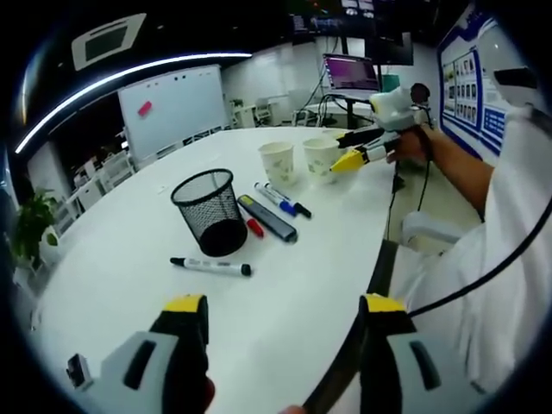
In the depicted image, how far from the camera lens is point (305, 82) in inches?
145.14

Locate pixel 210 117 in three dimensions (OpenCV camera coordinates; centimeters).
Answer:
(-60.4, -77.7, 130.3)

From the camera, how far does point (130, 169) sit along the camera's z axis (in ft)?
6.963

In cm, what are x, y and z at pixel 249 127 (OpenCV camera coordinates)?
(-80.0, -200.4, 403.1)

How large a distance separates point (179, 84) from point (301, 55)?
12.856 feet

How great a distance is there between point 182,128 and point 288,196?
1.261 m

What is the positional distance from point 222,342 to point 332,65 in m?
1.038

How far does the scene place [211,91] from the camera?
1206 millimetres

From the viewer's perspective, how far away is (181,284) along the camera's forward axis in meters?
0.209

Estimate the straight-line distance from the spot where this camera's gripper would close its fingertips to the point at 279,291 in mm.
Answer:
78

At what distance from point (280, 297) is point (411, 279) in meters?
0.228

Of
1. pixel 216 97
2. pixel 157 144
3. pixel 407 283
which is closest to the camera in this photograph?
pixel 407 283

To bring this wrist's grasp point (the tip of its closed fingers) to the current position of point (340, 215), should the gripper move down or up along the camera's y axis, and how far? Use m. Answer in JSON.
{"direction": "up", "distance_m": 0.042}

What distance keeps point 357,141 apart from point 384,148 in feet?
0.314

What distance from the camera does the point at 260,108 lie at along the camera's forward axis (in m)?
4.110

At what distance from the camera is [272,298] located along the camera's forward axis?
184 mm

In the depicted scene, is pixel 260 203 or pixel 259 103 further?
pixel 259 103

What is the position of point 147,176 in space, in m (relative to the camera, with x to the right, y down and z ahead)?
(-0.644, -0.160, 0.677)

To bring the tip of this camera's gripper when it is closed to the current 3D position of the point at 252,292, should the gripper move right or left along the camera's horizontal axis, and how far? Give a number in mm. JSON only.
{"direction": "left", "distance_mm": 33}

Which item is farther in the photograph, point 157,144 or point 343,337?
point 157,144

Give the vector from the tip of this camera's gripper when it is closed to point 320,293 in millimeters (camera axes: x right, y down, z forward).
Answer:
(43, 40, 56)

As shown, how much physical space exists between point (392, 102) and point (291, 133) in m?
0.616

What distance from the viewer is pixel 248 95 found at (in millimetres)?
4576

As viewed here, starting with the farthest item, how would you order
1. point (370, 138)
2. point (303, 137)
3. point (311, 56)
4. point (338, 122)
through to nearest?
point (311, 56) → point (338, 122) → point (303, 137) → point (370, 138)

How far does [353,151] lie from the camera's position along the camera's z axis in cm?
28.2

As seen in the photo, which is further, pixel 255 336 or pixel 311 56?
pixel 311 56

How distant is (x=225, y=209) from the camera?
0.216 meters
